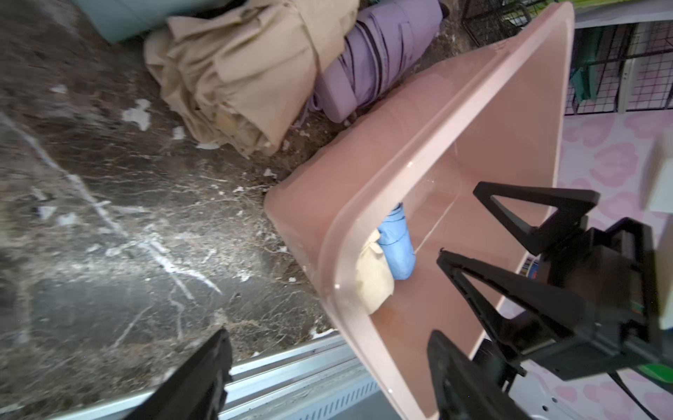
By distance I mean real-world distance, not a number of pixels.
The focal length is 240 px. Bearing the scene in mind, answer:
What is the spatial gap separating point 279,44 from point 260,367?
0.941ft

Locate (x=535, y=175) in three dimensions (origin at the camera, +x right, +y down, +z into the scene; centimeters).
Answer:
(24.8, -3.8, 28.1)

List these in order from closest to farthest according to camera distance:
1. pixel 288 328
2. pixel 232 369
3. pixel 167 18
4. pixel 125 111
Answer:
1. pixel 167 18
2. pixel 125 111
3. pixel 232 369
4. pixel 288 328

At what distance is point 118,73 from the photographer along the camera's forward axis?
0.483ft

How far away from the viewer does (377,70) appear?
0.217m

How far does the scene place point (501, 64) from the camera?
139mm

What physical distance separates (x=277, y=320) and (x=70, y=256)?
6.97 inches

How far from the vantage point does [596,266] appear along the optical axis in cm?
15.5

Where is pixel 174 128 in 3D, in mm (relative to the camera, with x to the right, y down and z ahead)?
(-111, -55, 169)

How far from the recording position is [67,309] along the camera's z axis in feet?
0.511

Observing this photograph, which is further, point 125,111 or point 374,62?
point 374,62

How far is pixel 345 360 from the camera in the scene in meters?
0.343

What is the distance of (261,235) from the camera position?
0.226 metres

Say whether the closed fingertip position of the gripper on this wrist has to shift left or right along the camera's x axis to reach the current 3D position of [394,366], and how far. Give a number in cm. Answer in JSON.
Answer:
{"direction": "right", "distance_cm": 3.7}

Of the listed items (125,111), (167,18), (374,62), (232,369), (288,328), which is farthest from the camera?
(288,328)

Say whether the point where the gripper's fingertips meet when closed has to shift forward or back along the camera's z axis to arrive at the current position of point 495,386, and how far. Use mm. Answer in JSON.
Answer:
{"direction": "back", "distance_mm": 29}

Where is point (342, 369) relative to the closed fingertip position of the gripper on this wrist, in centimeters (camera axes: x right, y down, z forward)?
(2.1, 16.9, 24.9)

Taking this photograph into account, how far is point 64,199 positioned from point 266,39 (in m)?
0.154

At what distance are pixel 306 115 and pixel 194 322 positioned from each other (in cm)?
20.4

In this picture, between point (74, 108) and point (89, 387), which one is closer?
point (74, 108)

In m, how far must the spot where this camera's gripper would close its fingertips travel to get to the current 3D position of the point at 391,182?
0.067

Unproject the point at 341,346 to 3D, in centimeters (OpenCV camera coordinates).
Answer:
(1.8, 18.0, 33.0)

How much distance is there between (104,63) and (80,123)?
0.123 ft

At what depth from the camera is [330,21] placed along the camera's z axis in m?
0.167

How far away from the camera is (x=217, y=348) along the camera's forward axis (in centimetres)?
8.2

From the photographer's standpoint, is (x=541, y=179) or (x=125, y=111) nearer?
(x=125, y=111)

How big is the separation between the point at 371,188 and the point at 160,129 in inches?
6.16
